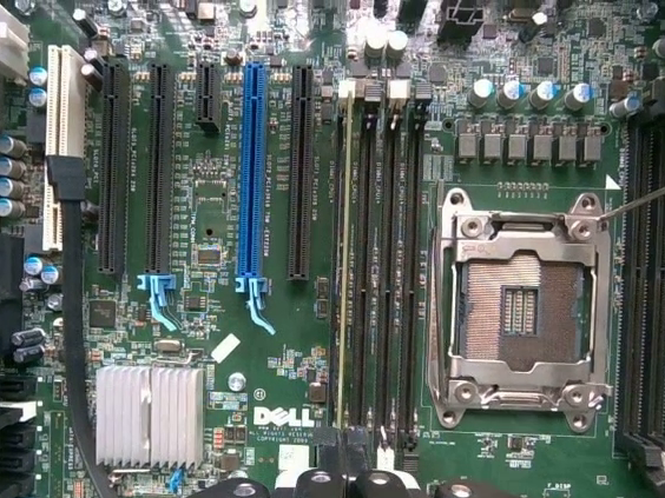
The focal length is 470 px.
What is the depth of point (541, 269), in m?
0.196
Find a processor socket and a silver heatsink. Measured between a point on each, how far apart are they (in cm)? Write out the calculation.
Processor socket: pixel (519, 287), depth ≈ 19.7 cm
Silver heatsink: pixel (150, 406), depth ≈ 19.8 cm
Difference across the image ≈ 16.5 cm
Depth difference = 19.8 - 19.7 = 0.1 cm
Straight-line distance = √(difference across the image² + depth difference²) = √(16.5² + 0.1²) = 16.5 cm
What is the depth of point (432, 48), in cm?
20.0
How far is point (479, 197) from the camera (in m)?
0.200
